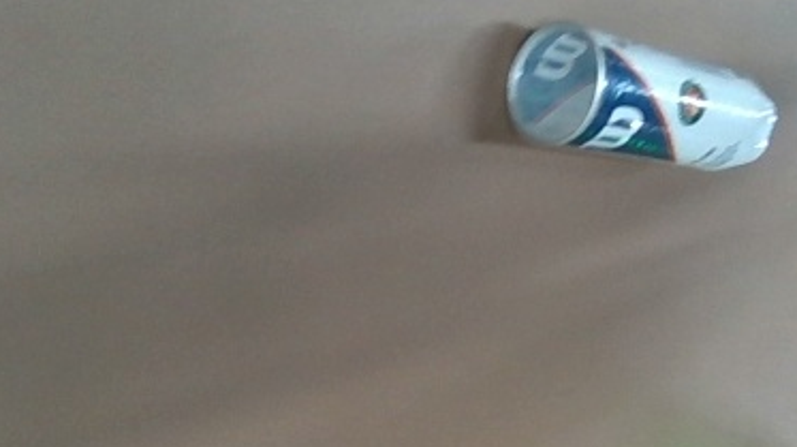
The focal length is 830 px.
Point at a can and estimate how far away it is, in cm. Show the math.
Pixel: (637, 101)
Edges: (633, 155), (649, 47)
Apparent size = sqrt((649 - 633)**2 + (155 - 47)**2) = 109 px
True size ~ 6.8 cm
Distance = focal length * true size / apparent size = 830 * 6.8 / 109 = 51.8 cm
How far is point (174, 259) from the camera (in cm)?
43.3
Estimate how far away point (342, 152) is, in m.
0.473
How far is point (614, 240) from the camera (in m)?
0.654
